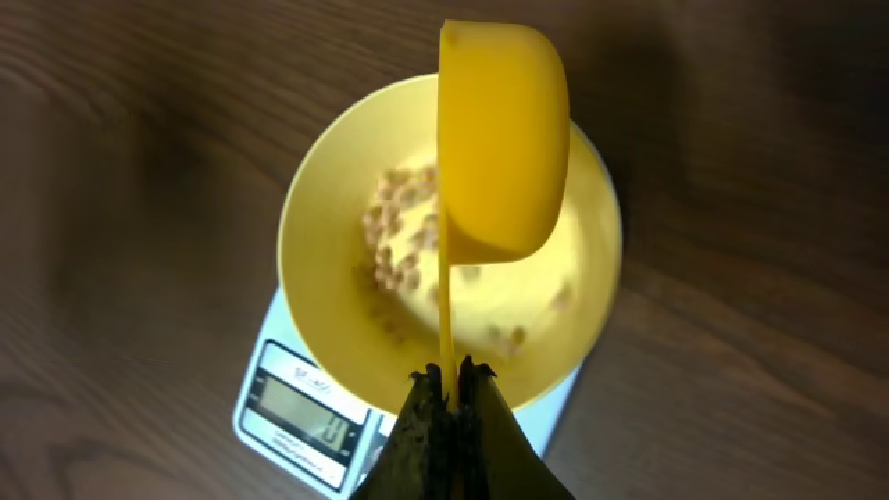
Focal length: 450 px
Q: Give the up/down error between the gripper's forward axis and the bright yellow scoop at pixel (503, 139), measured in the wrist camera view. Reply in plain English.
A: Move 5 centimeters up.
Q: Move the jaws to point at the pale yellow bowl at pixel (313, 238): how far each way? Reply in plain English.
A: The offset is 5 centimeters to the left and 0 centimeters up.
Q: Right or left: which way to slide the gripper toward the white kitchen scale at pixel (300, 409)? Reply in plain English.
A: Left, judging by the image.
